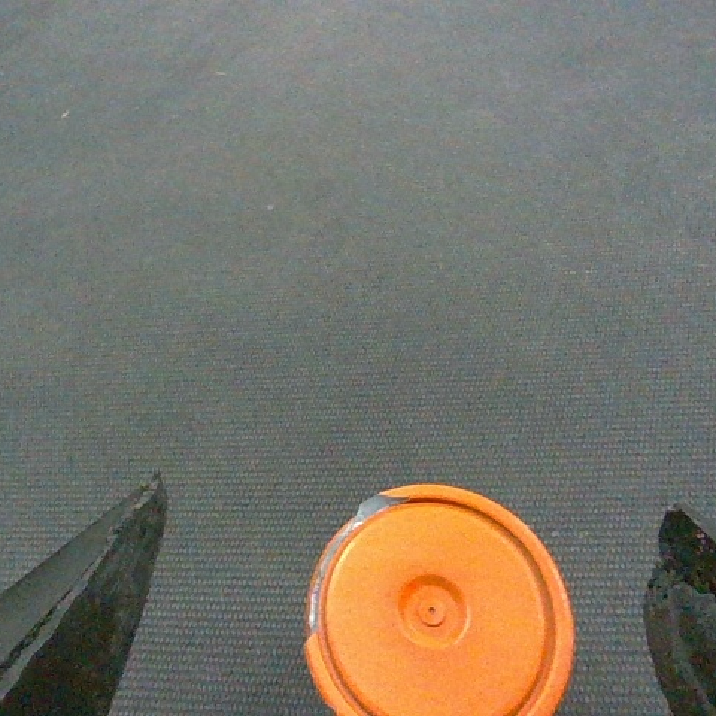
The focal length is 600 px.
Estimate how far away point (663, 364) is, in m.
0.216
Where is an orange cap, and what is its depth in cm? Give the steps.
Location: (442, 612)
Opposite edges: (309, 600), (569, 600)
Size in pixels = 569 - 309 = 260 px
True size: about 4.3 cm
Distance from the camera = focal length * true size / size in pixels = 600 * 4.3 / 260 = 9.9 cm
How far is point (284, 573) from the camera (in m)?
0.187
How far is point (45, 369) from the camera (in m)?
0.252
